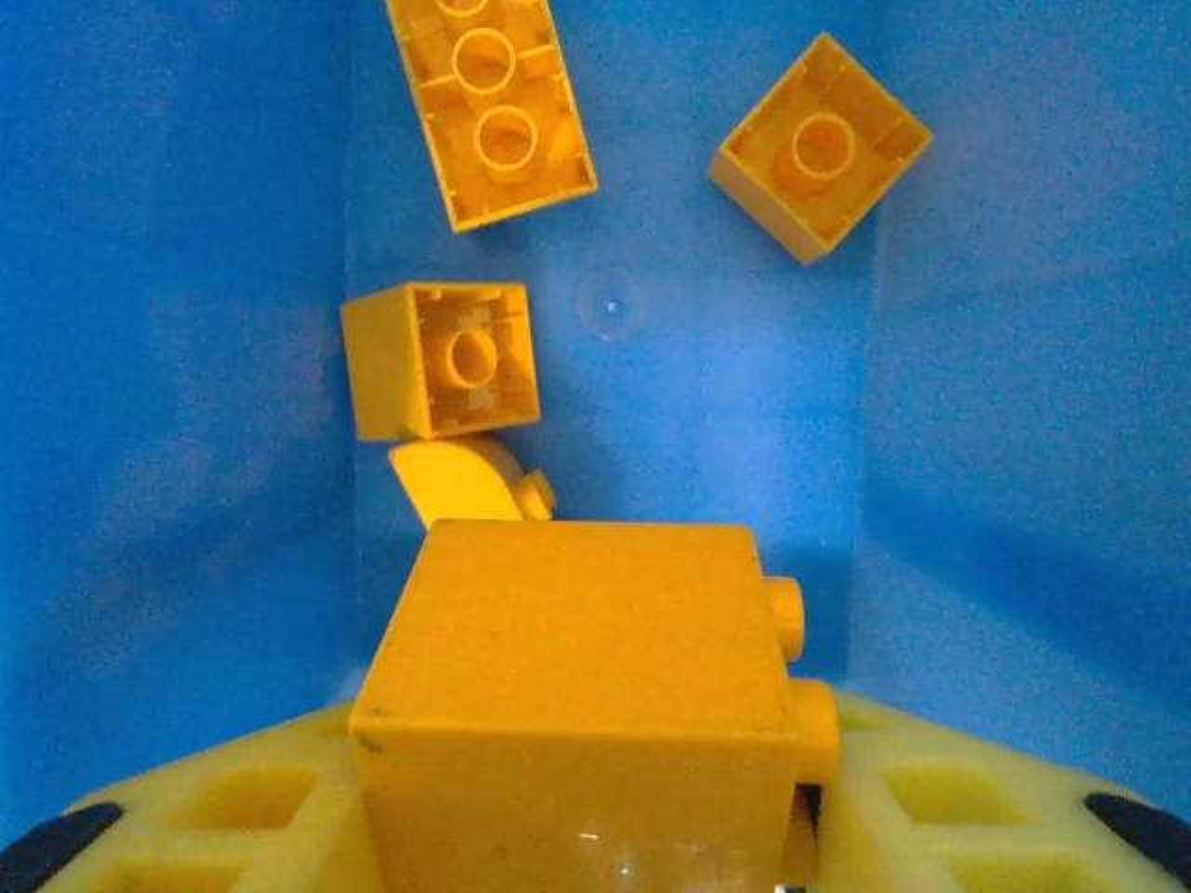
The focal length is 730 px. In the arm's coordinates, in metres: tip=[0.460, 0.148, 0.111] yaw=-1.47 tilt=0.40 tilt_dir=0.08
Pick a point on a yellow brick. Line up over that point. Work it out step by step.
Yellow brick: at (577, 689)
Where the gripper would land: (598, 724)
Gap right in the image ≈ -0.003 m
Gap up in the image ≈ 0.014 m
Image right, in the arm's axes = (cos(yaw), sin(yaw)) = (cos(-1.47), sin(-1.47)) = (0.101, -0.995)
Image up, in the arm's axes = (-sin(yaw), cos(yaw)) = (0.995, 0.101)
Move = gap right × image right + gap up × image up = -0.003 × (0.101, -0.995) + 0.014 × (0.995, 0.101) = (0.014, 0.004) m
New position = tip + move = (0.460, 0.148) + (0.014, 0.004) = (0.474, 0.152) m
Distance to move = √(0.014² + 0.004²) = 0.015 m
Lined up to begin with (within 0.02 m)? 0.015 < 0.02, so yes
